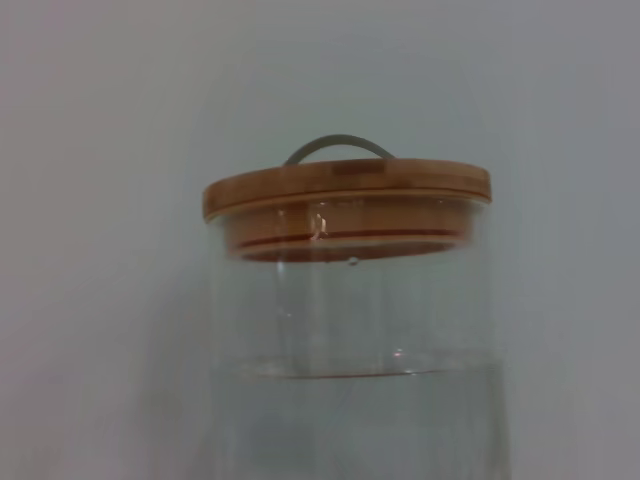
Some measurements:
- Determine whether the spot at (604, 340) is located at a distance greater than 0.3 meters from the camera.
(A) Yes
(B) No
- (A)
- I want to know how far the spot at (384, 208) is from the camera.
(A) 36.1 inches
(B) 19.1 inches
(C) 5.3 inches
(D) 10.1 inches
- (D)
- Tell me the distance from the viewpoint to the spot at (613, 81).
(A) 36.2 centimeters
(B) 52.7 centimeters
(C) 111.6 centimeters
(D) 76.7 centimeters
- (B)
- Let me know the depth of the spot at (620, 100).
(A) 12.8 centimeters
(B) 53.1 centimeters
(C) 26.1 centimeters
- (B)
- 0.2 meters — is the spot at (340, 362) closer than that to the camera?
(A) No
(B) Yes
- (A)
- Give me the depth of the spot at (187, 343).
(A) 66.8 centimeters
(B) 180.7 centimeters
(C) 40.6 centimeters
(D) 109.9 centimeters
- (C)
